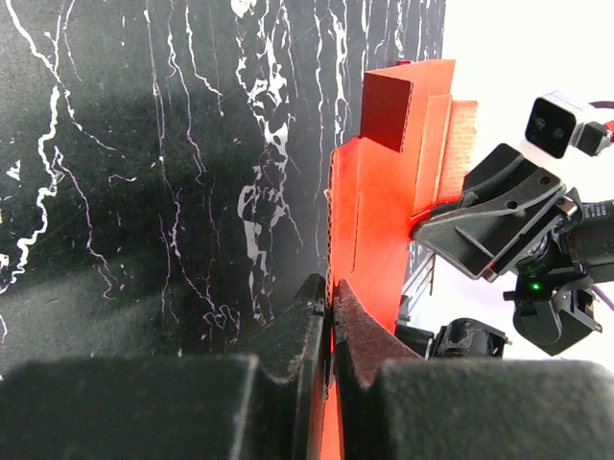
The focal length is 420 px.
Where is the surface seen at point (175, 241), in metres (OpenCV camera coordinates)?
(-0.064, 0.006, 0.207)

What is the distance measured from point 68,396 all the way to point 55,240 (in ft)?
0.468

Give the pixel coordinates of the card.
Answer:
[376, 212]

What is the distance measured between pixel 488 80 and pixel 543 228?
448 millimetres

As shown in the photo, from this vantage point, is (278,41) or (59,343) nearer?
(59,343)

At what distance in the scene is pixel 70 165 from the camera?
0.515 ft

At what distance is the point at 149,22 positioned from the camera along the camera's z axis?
0.583 ft

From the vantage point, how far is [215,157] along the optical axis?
0.224 m

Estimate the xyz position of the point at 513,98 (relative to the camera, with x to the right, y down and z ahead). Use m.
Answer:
(0.338, -0.216, 0.655)

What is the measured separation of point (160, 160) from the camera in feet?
0.632

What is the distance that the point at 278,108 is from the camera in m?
0.270

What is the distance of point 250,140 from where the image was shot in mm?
249

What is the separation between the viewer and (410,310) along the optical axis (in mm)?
683

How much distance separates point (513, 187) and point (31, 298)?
31.0 centimetres

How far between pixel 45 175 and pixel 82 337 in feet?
0.214

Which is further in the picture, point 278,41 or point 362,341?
point 278,41

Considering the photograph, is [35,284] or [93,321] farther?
[93,321]

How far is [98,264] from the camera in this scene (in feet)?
0.564
